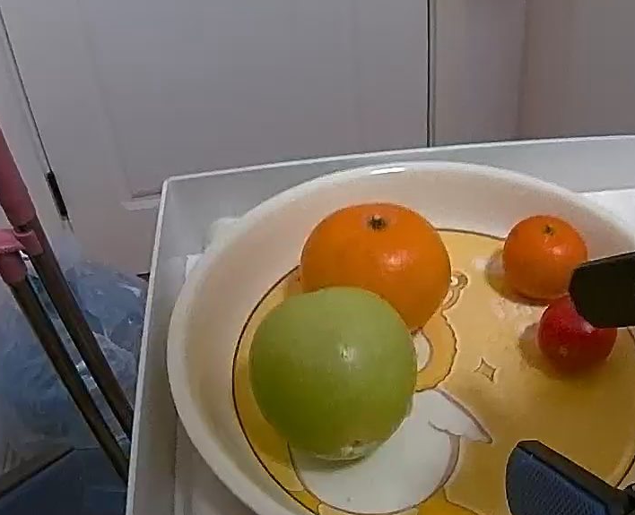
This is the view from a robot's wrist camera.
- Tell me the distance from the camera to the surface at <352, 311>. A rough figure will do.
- 21 centimeters
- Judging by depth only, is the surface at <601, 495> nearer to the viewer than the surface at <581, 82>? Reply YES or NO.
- YES
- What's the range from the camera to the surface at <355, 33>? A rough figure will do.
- 117 centimeters
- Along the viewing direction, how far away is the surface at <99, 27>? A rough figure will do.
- 110 centimeters
